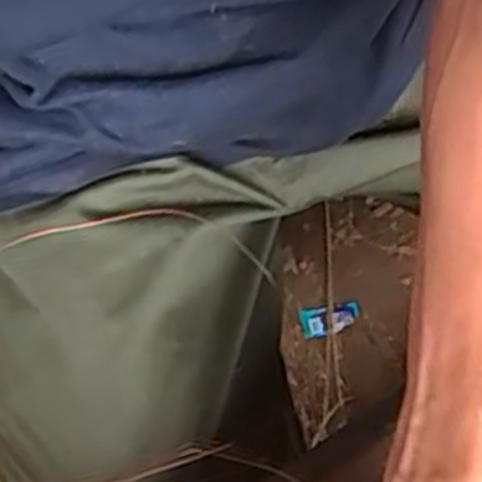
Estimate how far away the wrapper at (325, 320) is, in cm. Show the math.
Edge pixels: (298, 324), (361, 315)
Physical span ≈ 5.2 cm
Apparent span = √((361 - 298)² + (324 - 315)²) = 64 px
Focal length ≈ 910 px
Depth = focal length × physical span / apparent span = 910 × 5.2 / 64 = 73.9 cm
